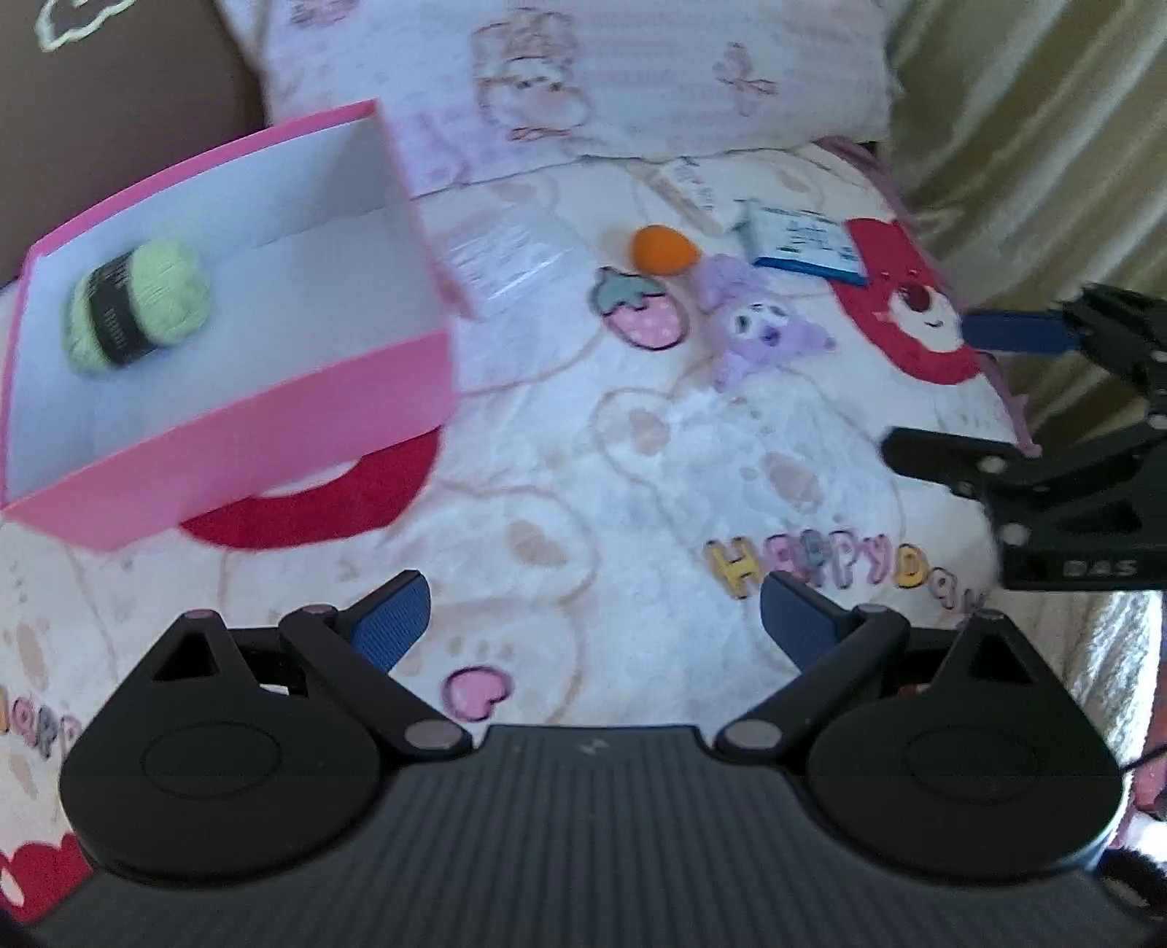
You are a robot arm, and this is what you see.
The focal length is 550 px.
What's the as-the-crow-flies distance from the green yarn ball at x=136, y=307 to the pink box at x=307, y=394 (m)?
approx 0.191 meters

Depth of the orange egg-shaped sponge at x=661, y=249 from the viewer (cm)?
39.3 centimeters.

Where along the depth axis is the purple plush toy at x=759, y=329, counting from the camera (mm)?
About 379 millimeters from the camera.

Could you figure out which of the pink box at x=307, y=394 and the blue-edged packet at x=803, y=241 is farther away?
The blue-edged packet is deeper.

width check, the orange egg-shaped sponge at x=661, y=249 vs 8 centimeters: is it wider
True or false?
False

